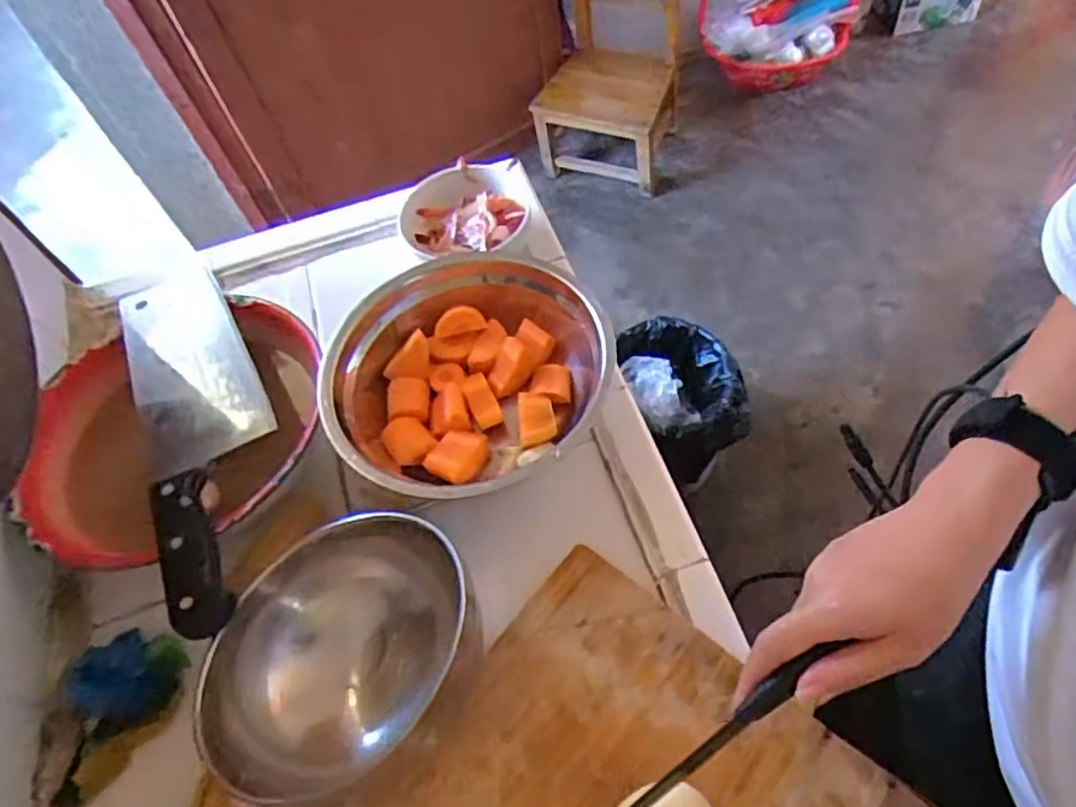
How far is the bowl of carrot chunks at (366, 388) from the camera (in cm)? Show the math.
Opposite edges: (319, 371), (608, 371)
Actual size ≈ 22.3 cm
Size in pixels = 608 − 319 = 289 px
Focal length ≈ 700 px
Depth = focal length × actual size ÷ size in pixels = 700 × 22.3 ÷ 289 = 54.0 cm
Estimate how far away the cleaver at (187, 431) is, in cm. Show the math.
Opposite edges: (166, 271), (225, 623)
Actual size ≈ 24.9 cm
Size in pixels = √((225 − 166)² + (623 − 271)²) = 357 px
Depth = focal length × actual size ÷ size in pixels = 700 × 24.9 ÷ 357 = 48.8 cm
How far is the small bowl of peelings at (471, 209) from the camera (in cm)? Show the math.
Opposite edges: (399, 214), (529, 215)
Actual size ≈ 11.6 cm
Size in pixels = √((529 − 399)² + (215 − 214)²) = 130 px
Depth = focal length × actual size ÷ size in pixels = 700 × 11.6 ÷ 130 = 62.5 cm
